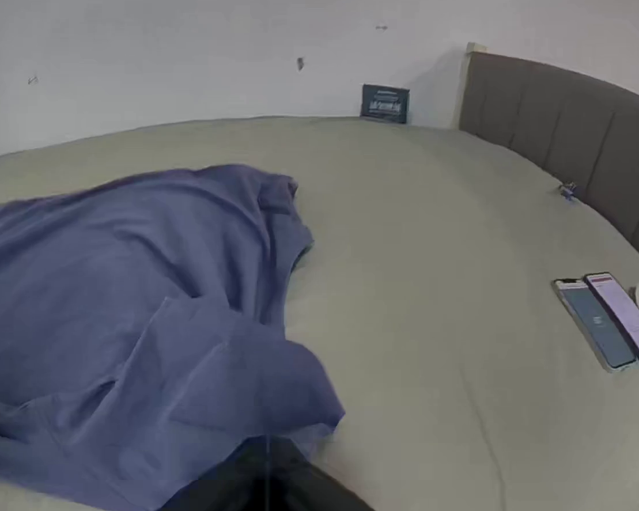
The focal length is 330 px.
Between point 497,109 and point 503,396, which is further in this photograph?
point 497,109

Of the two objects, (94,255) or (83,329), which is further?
(94,255)

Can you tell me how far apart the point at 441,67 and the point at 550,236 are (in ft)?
3.003

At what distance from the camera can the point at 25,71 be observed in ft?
2.445

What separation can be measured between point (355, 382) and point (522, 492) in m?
0.159

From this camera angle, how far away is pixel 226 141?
731 millimetres

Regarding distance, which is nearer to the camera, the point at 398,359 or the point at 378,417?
the point at 378,417

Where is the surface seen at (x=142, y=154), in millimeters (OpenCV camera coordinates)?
(-388, -239, 647)

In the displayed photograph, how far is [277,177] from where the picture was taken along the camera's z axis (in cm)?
43.1

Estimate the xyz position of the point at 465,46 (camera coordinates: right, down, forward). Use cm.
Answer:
(57.1, -79.2, 102.1)

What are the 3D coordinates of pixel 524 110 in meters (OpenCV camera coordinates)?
(0.569, -0.408, 0.749)

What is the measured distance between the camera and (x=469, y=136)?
965 millimetres

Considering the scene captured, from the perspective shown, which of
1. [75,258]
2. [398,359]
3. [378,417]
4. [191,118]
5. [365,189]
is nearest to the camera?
[378,417]

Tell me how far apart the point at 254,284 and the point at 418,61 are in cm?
113.3

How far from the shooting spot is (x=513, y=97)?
78.9 cm

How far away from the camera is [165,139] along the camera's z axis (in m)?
0.778

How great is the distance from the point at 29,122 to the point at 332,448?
4.731 ft

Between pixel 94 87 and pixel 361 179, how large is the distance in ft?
3.324

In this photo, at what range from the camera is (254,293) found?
0.290m

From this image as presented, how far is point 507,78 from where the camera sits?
80.2cm

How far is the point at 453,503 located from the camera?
6.50 inches

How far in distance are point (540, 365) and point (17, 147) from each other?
5.328 feet

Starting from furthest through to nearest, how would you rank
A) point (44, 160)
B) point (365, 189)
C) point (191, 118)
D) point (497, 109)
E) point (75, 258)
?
point (191, 118) → point (497, 109) → point (44, 160) → point (365, 189) → point (75, 258)
